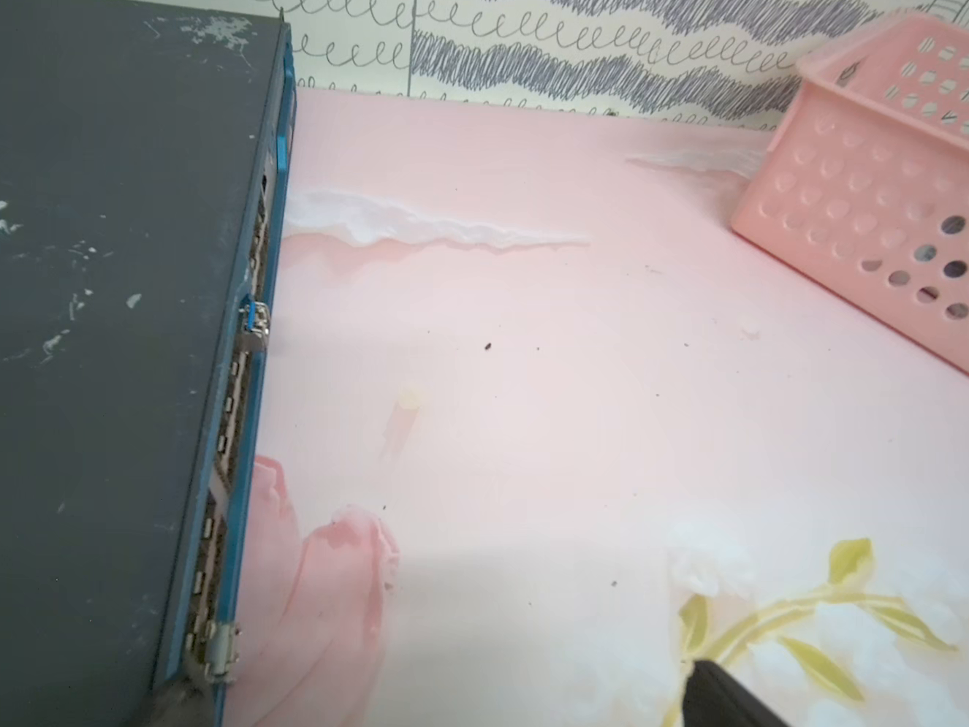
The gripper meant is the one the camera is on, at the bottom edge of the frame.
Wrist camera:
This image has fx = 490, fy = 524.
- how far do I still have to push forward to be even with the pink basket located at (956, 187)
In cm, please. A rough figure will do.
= 19
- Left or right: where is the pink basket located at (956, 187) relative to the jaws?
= right
